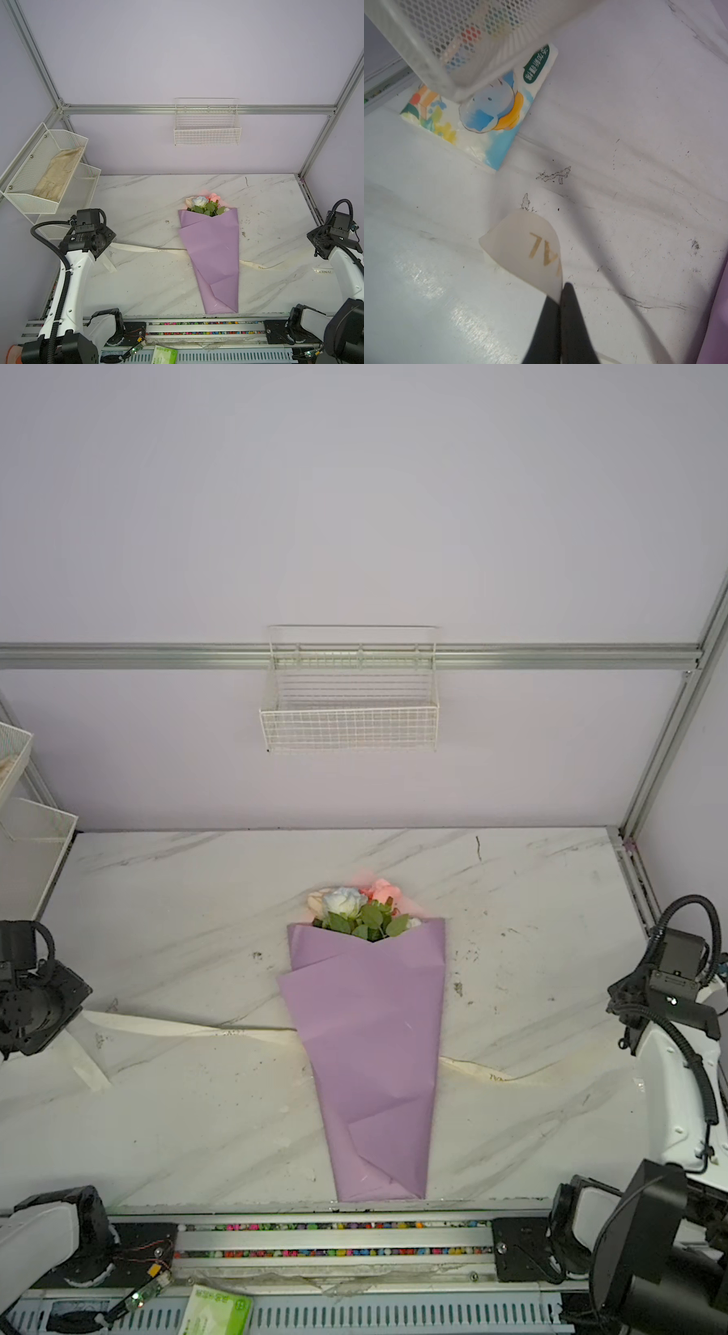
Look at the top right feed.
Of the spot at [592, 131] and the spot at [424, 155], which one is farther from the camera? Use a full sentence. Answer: Of the spot at [424, 155] and the spot at [592, 131], the more distant from the viewpoint is the spot at [592, 131].
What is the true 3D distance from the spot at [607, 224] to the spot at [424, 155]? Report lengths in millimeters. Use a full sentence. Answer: Going straight from the spot at [607, 224] to the spot at [424, 155] covers 235mm.
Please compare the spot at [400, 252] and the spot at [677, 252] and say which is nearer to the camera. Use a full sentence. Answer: Of the spot at [400, 252] and the spot at [677, 252], the one in front from the camera's view is the spot at [400, 252].
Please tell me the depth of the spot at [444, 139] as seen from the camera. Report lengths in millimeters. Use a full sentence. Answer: Judging by eye, the spot at [444, 139] is 185mm from the camera.
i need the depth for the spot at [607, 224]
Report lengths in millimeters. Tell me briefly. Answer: The spot at [607, 224] sits 277mm from the camera.
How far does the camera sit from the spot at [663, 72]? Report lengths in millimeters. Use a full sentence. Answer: The spot at [663, 72] has a depth from the camera of 308mm.
